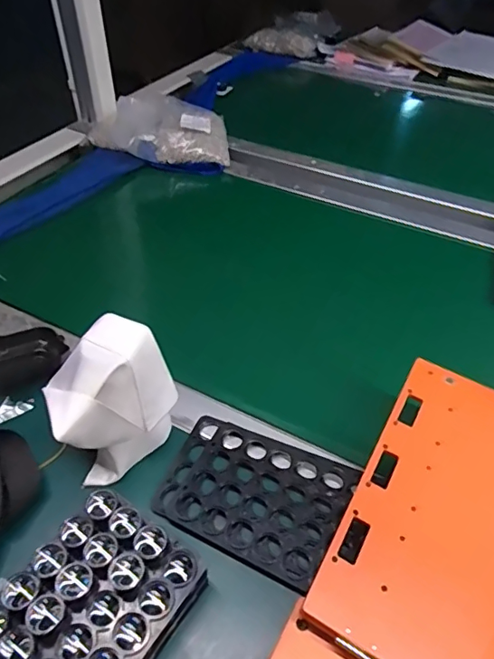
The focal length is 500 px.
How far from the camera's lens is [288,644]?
0.315 m

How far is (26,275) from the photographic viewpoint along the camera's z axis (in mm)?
793

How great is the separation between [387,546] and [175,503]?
0.168m

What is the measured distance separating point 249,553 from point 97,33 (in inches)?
33.83

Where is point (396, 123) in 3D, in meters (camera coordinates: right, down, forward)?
(0.335, -0.460, 1.127)

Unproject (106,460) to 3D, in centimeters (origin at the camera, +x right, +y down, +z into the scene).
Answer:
(-12.1, 11.3, 43.5)

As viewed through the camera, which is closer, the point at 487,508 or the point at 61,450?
the point at 487,508

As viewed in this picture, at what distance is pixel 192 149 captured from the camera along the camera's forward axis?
809mm

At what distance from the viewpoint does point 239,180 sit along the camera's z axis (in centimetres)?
83.1

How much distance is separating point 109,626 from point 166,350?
842mm

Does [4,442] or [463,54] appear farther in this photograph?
[463,54]

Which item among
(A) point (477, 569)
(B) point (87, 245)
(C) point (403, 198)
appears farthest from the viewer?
(B) point (87, 245)

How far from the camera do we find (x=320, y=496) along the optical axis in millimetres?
413

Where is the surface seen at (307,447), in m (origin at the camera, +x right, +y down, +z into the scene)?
(0.055, 0.107, 0.458)

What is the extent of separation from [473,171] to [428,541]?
1.006 meters

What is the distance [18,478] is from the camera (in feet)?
1.338

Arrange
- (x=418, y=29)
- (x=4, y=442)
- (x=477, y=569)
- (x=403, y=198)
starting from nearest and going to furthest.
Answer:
(x=477, y=569) < (x=4, y=442) < (x=403, y=198) < (x=418, y=29)

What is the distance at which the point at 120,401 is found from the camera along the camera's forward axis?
38.7 cm

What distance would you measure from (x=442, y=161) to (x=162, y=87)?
0.639 meters

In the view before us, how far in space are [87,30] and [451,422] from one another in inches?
32.63

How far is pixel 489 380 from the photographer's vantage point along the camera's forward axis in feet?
1.804

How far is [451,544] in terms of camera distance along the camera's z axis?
13.38 inches

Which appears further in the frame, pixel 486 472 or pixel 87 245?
pixel 87 245
